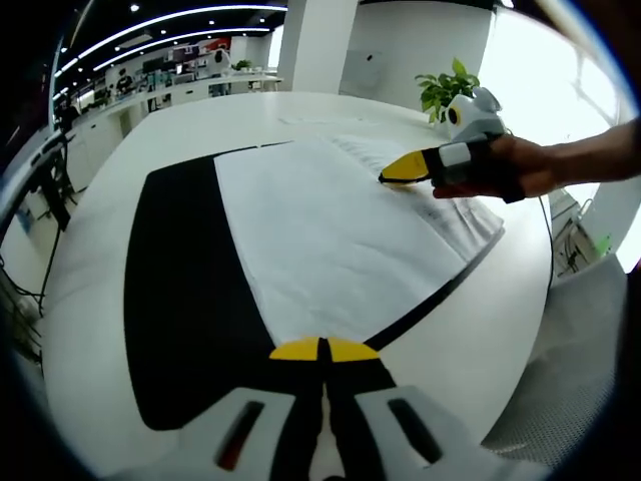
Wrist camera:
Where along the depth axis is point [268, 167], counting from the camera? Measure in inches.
Around 9.9 in.

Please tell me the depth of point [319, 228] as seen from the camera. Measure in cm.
Around 18.6 cm.

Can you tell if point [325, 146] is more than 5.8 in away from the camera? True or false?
True.

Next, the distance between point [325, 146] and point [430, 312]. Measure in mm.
Around 278 mm.

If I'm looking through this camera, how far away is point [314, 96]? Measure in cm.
Around 77.4 cm.

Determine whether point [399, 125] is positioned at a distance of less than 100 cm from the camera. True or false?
True.

